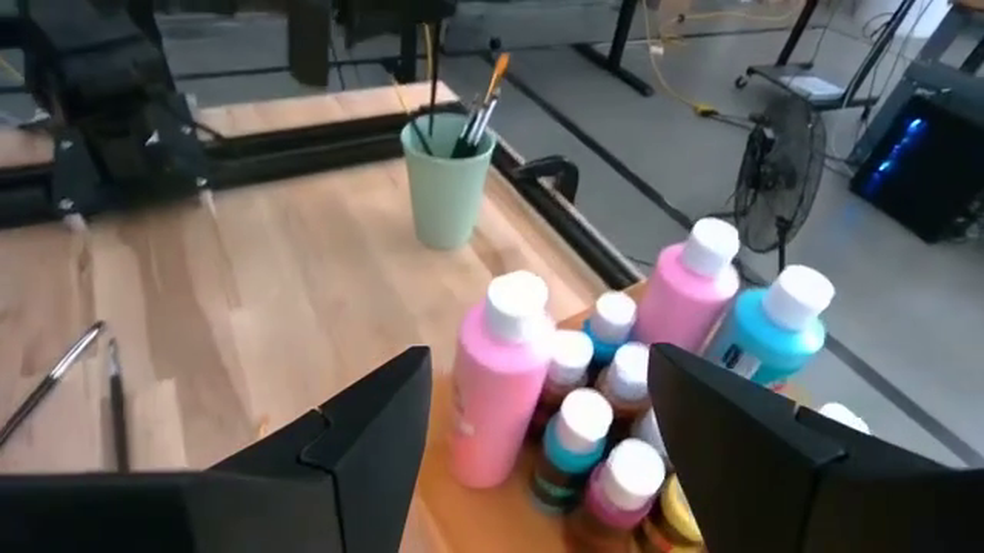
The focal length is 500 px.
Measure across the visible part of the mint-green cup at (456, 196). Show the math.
Actual span ≈ 12.4 cm
Opposite edges: (443, 114), (464, 244)
Span in the image = sqrt((464 - 443)^2 + (244 - 114)^2) = 132 px
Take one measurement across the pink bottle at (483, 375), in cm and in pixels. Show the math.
Actual span ≈ 4.6 cm
Opposite edges: (452, 370), (541, 387)
Span in the image = sqrt((541 - 452)^2 + (387 - 370)^2) = 91 px
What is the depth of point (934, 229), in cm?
217.8
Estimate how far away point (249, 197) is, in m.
0.509
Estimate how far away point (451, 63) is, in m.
2.930
